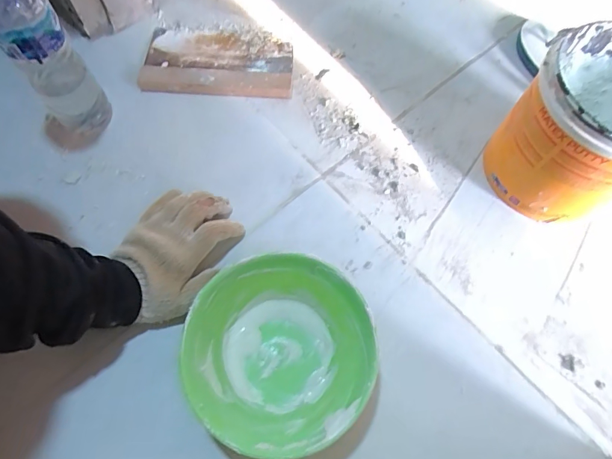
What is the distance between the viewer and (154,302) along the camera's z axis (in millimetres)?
412

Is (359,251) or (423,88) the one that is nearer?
(359,251)

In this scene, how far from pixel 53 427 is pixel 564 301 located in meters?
0.53

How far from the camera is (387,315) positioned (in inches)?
17.88

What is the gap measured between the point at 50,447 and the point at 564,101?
1.837ft

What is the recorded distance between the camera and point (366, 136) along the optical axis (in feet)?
1.76

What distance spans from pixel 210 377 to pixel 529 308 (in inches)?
13.38

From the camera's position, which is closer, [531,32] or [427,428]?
[427,428]

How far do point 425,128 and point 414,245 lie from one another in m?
0.17

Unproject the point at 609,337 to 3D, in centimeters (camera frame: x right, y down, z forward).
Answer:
(32.1, 11.4, 45.3)

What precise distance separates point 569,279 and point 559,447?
17.2cm

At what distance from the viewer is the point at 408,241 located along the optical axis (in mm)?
487

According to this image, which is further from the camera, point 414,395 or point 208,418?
point 414,395

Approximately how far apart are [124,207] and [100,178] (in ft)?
0.18

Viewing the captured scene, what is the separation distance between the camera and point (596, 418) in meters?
0.43

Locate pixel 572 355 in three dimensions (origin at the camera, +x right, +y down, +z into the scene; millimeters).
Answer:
(278, 131, 446)

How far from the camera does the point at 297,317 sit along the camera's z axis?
44.1 cm

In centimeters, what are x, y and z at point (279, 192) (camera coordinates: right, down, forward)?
(-3.2, -4.5, 50.9)

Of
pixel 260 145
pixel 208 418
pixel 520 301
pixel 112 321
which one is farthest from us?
pixel 260 145

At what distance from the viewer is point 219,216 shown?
0.47m

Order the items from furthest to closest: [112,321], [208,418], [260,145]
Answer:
1. [260,145]
2. [112,321]
3. [208,418]

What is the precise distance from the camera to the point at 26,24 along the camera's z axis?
1.254 ft

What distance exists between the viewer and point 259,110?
0.56 metres
